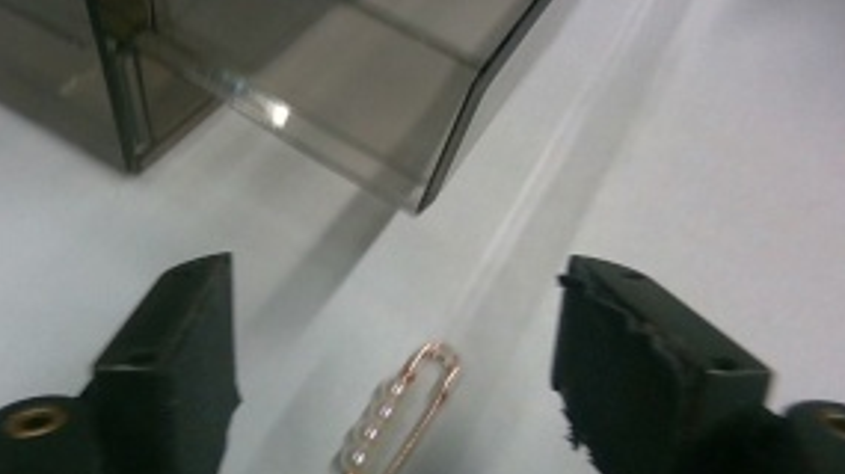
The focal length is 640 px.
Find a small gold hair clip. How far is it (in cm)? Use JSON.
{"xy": [372, 469], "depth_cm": 12.0}
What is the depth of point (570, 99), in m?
0.19
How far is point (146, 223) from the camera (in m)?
0.15
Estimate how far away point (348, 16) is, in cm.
9.8
